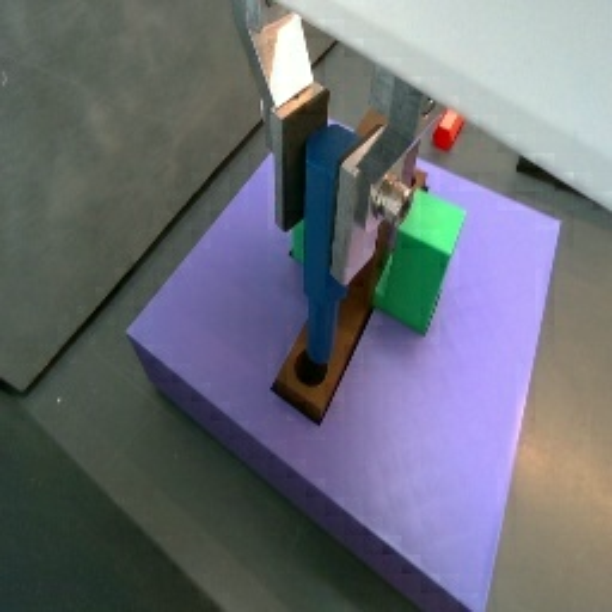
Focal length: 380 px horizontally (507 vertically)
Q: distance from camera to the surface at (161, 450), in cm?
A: 26.0 cm
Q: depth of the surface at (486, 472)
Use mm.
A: 197 mm
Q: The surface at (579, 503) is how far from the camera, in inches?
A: 9.5 in
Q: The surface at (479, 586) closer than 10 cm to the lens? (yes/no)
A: No
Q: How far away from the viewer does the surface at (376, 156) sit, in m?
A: 0.107 m
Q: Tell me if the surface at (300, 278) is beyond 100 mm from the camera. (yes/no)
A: Yes
